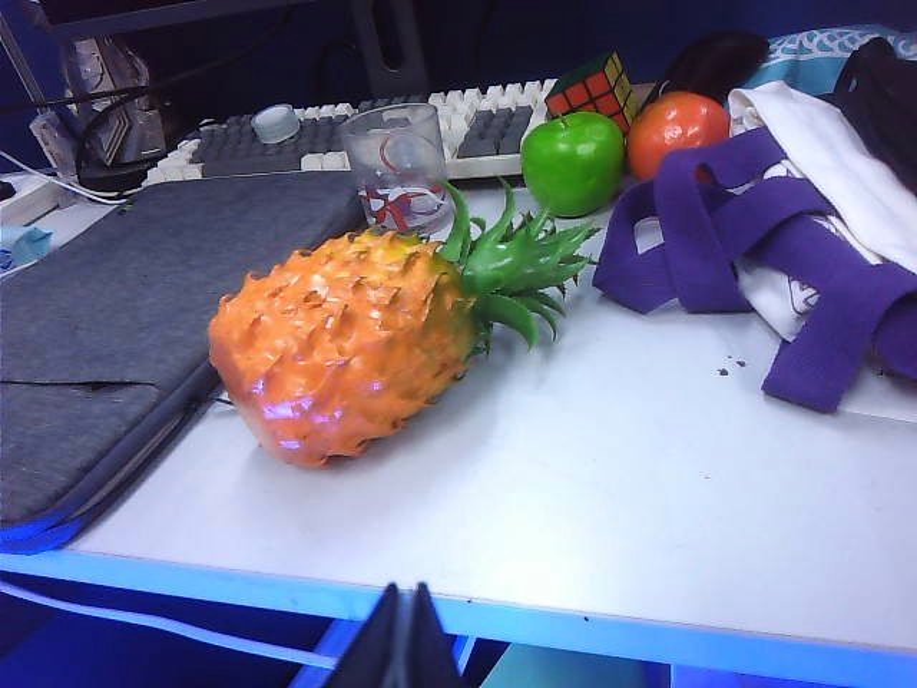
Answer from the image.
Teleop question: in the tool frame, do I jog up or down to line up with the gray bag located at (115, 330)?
down
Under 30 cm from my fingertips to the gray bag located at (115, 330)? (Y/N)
N
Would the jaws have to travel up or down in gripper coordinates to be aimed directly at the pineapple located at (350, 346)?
down
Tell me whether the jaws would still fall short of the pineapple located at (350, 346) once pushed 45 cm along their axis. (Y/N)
N
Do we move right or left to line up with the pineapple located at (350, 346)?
left
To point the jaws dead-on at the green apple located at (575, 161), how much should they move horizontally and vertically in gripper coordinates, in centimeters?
8.1 cm right / 5.8 cm down
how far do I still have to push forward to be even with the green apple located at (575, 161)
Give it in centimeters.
42.4 cm
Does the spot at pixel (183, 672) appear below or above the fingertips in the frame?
below
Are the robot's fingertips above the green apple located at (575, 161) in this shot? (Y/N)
N
